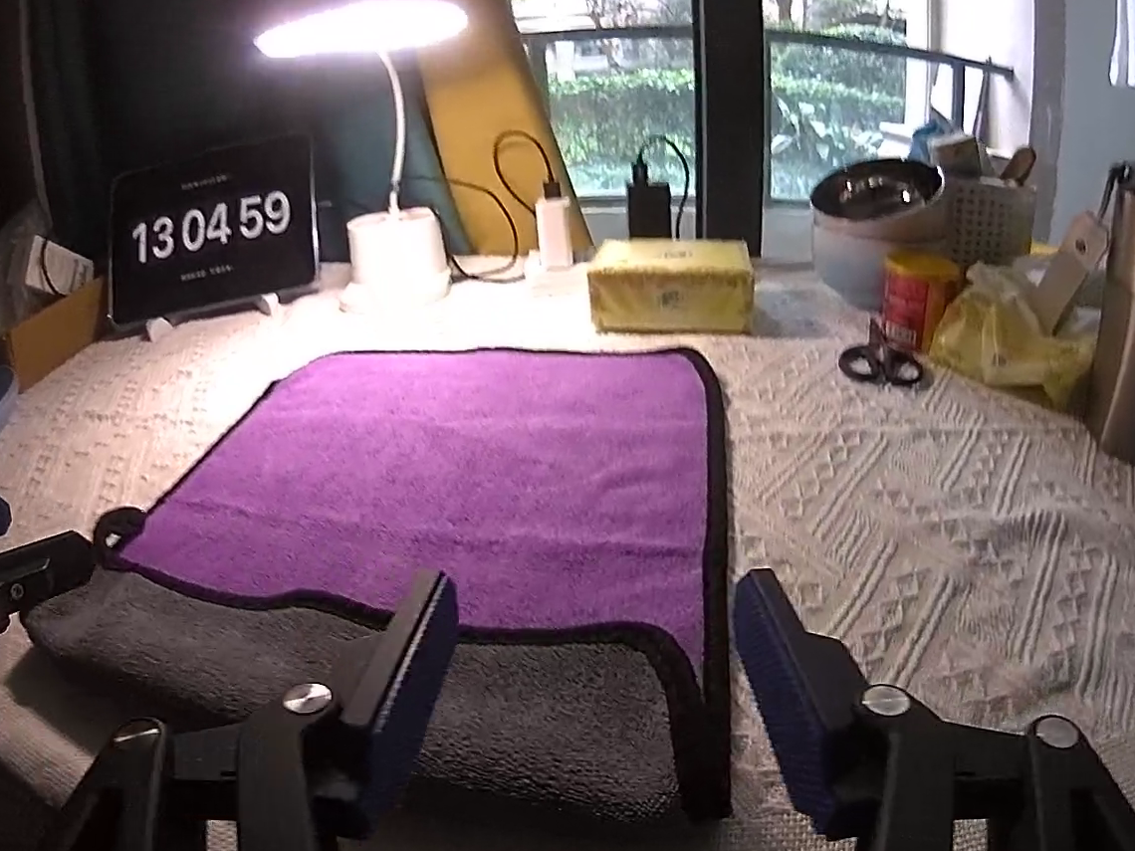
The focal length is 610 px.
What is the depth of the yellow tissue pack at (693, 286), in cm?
44.0
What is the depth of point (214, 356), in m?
0.463
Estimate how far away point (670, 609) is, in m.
0.215
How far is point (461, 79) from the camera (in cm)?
50.0
